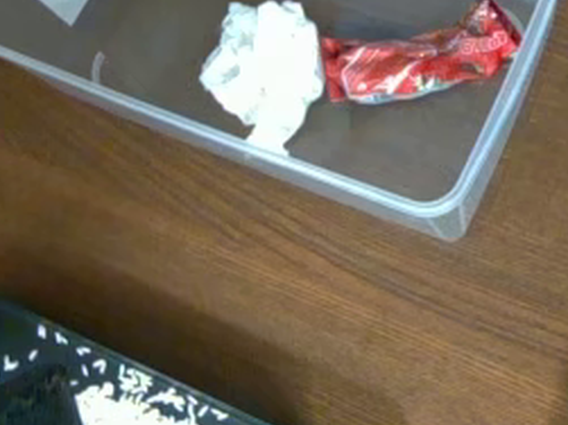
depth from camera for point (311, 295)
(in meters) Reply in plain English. The distance from the camera to point (311, 295) is 0.428 m.
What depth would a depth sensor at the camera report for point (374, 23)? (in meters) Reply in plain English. Point (374, 23) appears at a camera distance of 0.464 m.
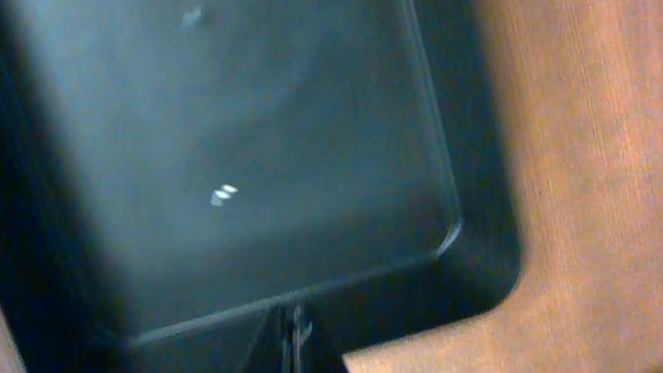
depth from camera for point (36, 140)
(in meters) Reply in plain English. The distance from the camera to point (36, 140) is 0.189 m.
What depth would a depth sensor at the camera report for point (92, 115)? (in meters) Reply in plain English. Point (92, 115) appears at a camera distance of 0.191 m.
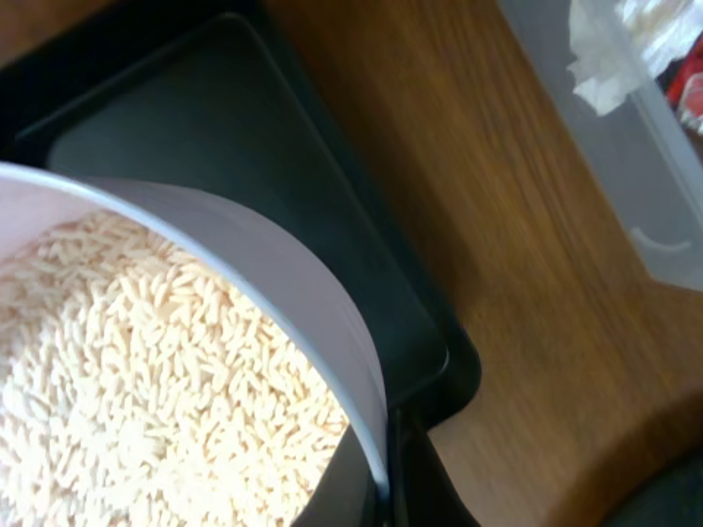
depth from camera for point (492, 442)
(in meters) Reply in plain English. The distance from the camera to point (492, 442) is 0.291 m.
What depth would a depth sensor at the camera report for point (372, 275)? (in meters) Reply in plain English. Point (372, 275) appears at a camera distance of 0.286 m.
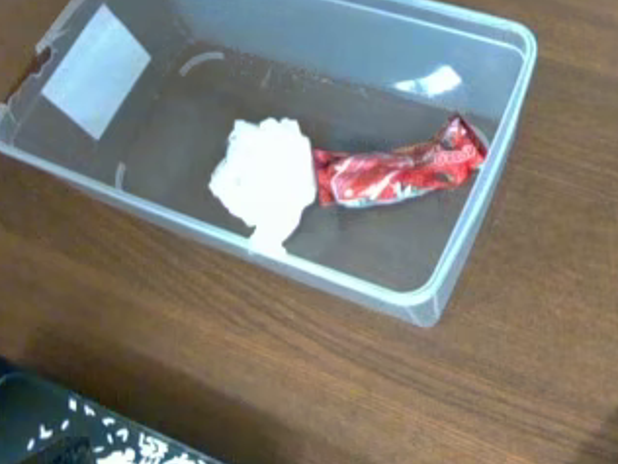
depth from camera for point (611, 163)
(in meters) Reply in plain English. The distance from the camera to point (611, 163) is 0.418 m.
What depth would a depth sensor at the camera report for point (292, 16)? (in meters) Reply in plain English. Point (292, 16) appears at a camera distance of 0.470 m.
